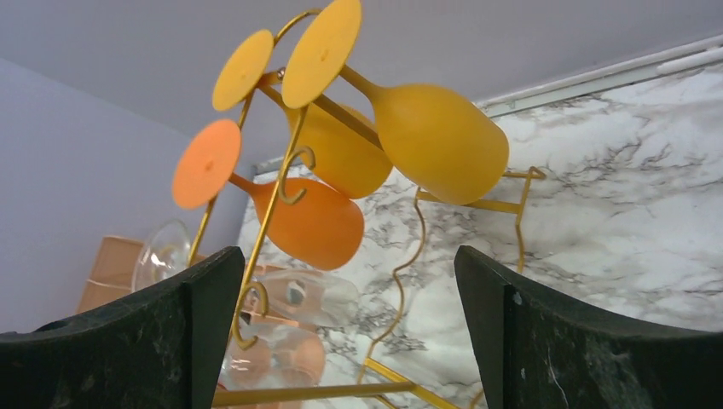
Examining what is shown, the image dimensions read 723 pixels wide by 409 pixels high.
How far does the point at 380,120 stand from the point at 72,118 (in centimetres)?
73.1

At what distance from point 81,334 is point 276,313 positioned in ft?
0.979

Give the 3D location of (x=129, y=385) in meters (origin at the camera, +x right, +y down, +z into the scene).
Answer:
(-0.049, 0.037, 0.076)

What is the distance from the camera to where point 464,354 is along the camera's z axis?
448mm

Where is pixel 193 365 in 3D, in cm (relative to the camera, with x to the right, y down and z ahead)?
(-4.8, 4.5, 10.4)

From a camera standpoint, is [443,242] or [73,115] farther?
[73,115]

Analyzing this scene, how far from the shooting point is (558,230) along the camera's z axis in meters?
0.424

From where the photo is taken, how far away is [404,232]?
0.568 m

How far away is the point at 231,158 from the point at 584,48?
0.423m

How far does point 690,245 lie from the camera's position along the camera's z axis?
0.342 metres

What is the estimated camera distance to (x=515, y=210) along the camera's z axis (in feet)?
1.354

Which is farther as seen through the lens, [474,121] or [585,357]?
[474,121]

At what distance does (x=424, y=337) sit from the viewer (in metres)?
0.490

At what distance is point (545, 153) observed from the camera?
462 mm

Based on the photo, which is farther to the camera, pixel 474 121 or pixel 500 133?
pixel 500 133

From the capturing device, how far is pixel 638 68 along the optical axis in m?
0.423

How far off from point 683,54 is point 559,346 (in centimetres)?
49.0
